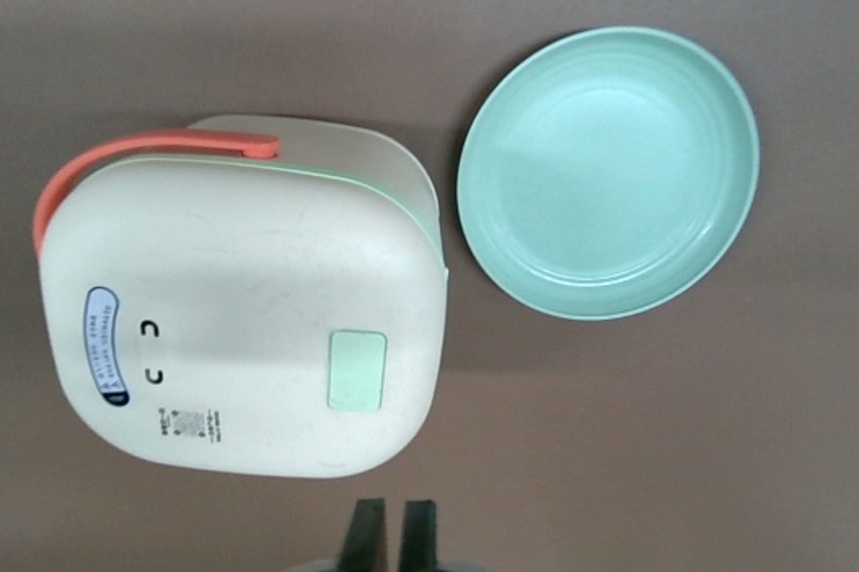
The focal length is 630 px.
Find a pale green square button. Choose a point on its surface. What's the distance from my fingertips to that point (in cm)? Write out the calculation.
Where the fingertips would meet: at (401, 516), depth ≈ 15.5 cm
Pale green square button: at (356, 352), depth ≈ 28.7 cm
Forward = object depth - fingertip depth = 28.7 - 15.5 = 13.2 cm
Right of the fingertips ≈ -2.9 cm
Down from the fingertips ≈ -3.0 cm
Total distance = √(forward² + right² + down²) = √(13.2² + (-2.9)² + (-3.0)²) = 13.8 cm
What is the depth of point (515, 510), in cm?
57.6
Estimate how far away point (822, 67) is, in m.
0.41
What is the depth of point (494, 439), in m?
0.54
